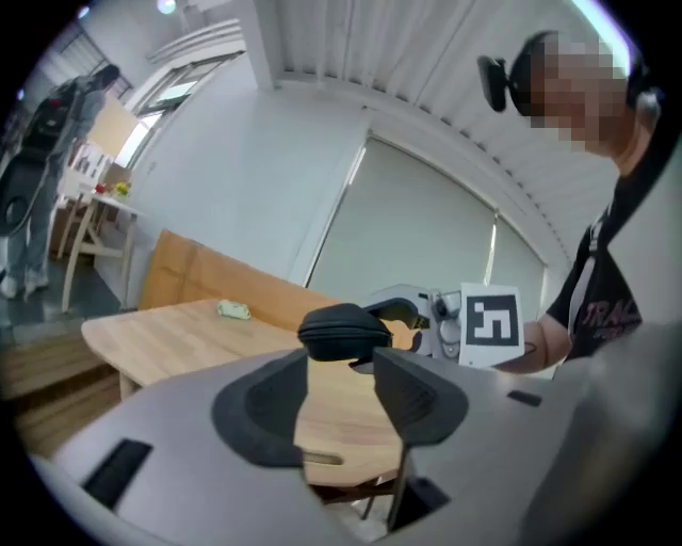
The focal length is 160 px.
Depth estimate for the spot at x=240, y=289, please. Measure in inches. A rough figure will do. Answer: In camera coordinates, the spot at x=240, y=289 has a depth of 33 in.
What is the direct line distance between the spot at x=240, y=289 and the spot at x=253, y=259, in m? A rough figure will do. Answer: The Euclidean distance from the spot at x=240, y=289 to the spot at x=253, y=259 measures 0.20 m.
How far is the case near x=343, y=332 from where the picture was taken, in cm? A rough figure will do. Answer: The depth of the case near x=343, y=332 is 15 cm.
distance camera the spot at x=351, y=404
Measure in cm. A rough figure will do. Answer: The distance from the camera to the spot at x=351, y=404 is 44 cm.
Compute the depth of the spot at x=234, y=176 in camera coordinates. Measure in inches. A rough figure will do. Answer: The spot at x=234, y=176 is at a depth of 36 in.
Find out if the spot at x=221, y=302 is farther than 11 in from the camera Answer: yep
